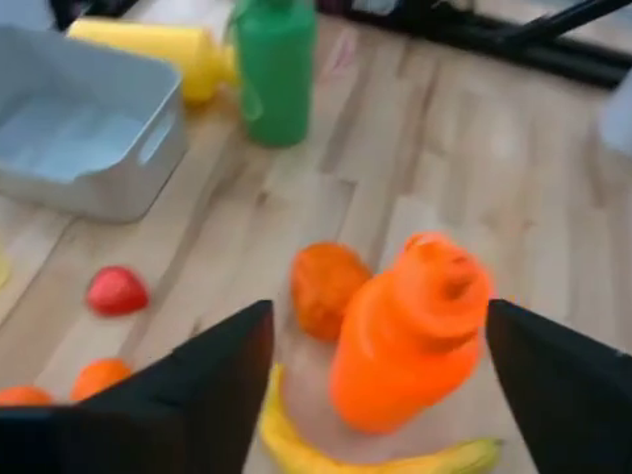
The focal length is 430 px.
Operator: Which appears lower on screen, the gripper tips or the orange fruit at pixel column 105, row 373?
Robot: the orange fruit at pixel column 105, row 373
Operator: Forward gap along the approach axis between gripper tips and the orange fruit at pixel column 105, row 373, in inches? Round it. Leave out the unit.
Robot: 6
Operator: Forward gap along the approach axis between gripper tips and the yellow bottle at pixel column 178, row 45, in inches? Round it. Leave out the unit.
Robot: 15
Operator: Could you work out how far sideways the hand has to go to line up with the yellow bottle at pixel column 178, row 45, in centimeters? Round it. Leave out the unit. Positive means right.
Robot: -18
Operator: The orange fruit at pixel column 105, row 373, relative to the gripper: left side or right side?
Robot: left
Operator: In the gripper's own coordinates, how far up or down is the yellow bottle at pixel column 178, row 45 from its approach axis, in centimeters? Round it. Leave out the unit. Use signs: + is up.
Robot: 10
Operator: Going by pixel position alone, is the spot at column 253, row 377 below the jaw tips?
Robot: yes
